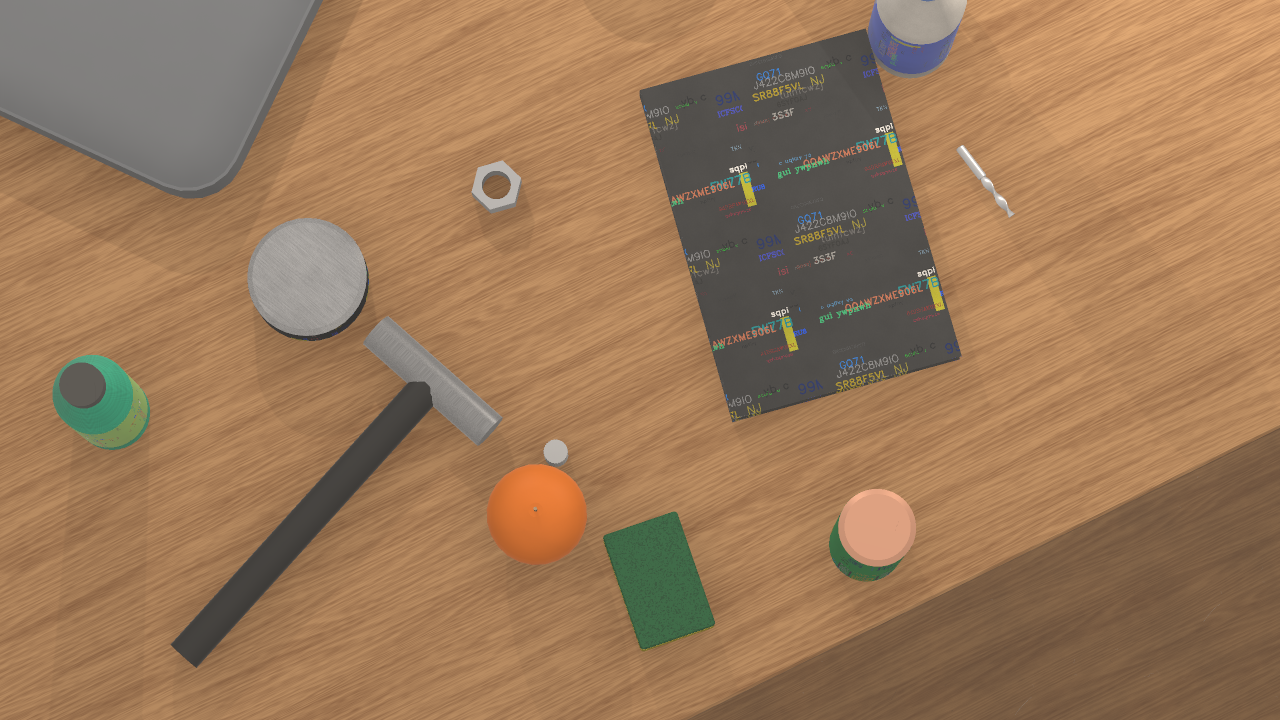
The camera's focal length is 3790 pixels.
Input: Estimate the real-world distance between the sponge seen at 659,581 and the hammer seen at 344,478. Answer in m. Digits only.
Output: 0.23
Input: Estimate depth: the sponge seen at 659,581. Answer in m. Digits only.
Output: 2.67
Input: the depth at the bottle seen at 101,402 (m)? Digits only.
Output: 2.58
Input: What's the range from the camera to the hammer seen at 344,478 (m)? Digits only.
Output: 2.68
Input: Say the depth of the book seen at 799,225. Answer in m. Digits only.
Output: 2.72
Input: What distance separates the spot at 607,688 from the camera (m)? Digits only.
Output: 2.69
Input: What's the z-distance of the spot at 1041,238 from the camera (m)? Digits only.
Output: 2.73
